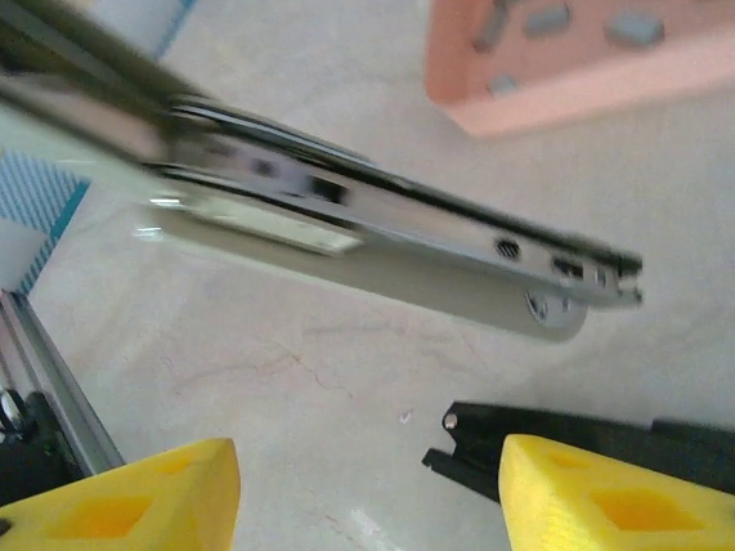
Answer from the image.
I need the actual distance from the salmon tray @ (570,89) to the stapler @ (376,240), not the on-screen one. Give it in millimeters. 173 millimetres
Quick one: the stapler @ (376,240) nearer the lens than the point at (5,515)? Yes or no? No
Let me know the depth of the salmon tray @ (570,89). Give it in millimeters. 244 millimetres
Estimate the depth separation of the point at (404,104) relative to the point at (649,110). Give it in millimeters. 96 millimetres
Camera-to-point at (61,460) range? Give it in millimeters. 427 millimetres
